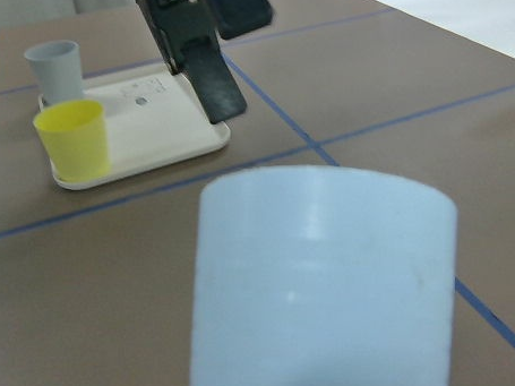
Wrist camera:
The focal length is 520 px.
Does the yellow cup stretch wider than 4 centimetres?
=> yes
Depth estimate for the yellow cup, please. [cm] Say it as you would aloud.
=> sixty-three centimetres
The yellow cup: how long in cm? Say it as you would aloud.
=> ten centimetres
